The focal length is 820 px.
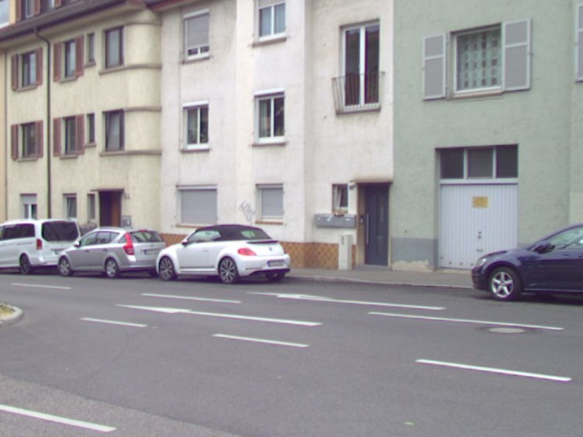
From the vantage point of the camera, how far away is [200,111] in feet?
91.5

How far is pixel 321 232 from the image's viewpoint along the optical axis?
23.9 meters

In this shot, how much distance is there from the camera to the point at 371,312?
1380cm

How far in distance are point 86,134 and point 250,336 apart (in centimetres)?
2147

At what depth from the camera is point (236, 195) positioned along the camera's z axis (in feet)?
86.0

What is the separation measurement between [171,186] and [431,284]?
12019mm

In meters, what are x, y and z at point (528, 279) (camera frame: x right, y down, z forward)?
(4.09, 1.05, 15.22)

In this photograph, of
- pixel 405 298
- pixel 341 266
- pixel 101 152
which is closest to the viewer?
pixel 405 298

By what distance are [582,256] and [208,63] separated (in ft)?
51.2

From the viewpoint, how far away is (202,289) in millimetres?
20039

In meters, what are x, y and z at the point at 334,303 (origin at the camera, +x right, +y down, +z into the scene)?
(0.76, 1.54, 15.58)

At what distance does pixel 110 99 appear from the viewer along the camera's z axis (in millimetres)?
29508

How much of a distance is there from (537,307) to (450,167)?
9156 millimetres

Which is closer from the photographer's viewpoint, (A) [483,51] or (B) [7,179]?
(A) [483,51]

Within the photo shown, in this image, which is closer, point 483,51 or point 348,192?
point 483,51

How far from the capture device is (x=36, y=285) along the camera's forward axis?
880 inches

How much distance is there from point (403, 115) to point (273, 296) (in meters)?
7.00

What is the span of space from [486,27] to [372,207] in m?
5.44

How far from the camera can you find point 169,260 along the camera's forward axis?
2195cm

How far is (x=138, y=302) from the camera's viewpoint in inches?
646

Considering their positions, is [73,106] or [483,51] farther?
[73,106]

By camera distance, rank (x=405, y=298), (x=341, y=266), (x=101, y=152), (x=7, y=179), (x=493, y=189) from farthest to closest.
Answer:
(x=7, y=179) → (x=101, y=152) → (x=341, y=266) → (x=493, y=189) → (x=405, y=298)

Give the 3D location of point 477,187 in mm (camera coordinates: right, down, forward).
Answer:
(4449, -745, 20915)
